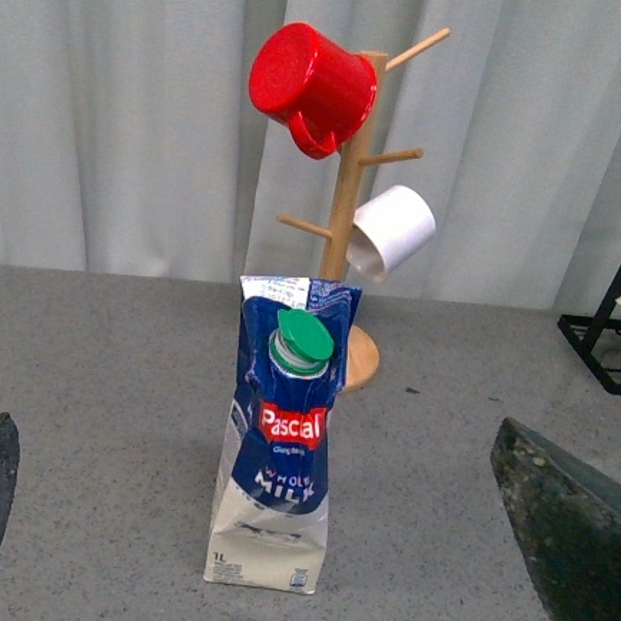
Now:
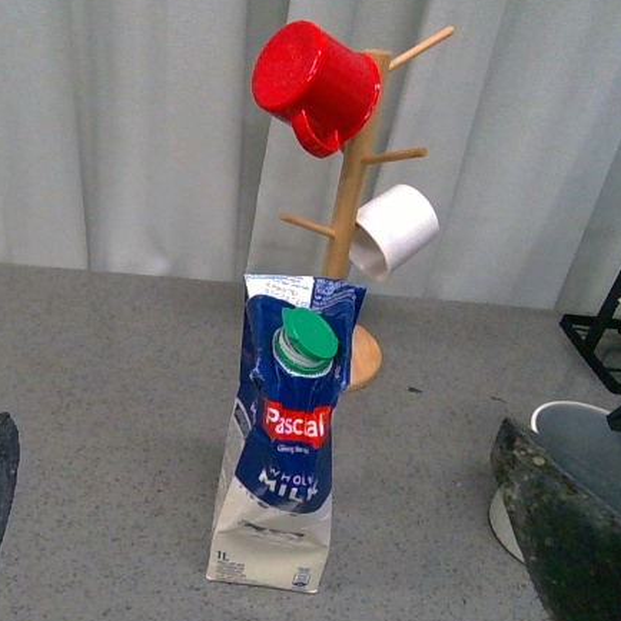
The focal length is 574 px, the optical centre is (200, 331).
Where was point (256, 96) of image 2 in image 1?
[253, 98]
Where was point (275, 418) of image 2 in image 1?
[271, 419]
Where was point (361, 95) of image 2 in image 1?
[357, 96]
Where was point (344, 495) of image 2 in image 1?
[341, 496]
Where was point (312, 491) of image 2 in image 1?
[308, 492]
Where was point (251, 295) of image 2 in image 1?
[246, 297]
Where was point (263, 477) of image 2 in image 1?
[260, 478]
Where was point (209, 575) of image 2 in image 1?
[207, 577]
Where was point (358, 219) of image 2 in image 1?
[355, 220]
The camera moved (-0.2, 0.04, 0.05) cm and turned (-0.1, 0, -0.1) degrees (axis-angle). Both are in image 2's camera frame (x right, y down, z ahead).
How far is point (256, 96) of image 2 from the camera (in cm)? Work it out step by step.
Match in image 1: (253, 98)
Lens distortion: small
Without the rotation = (253, 98) rotated by (0.1, 0, 0.1) degrees = (253, 97)
Shift in x = 253 - 256 = -3 px, too small to triangulate
Estimated depth ≈ 42.2 cm
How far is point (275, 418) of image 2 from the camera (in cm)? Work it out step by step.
Match in image 1: (271, 419)
Lens distortion: small
Without the rotation = (271, 419) rotated by (0.1, 0, 0.1) degrees = (271, 418)
Shift in x = 271 - 275 = -4 px, too small to triangulate
Estimated depth ≈ 27.6 cm
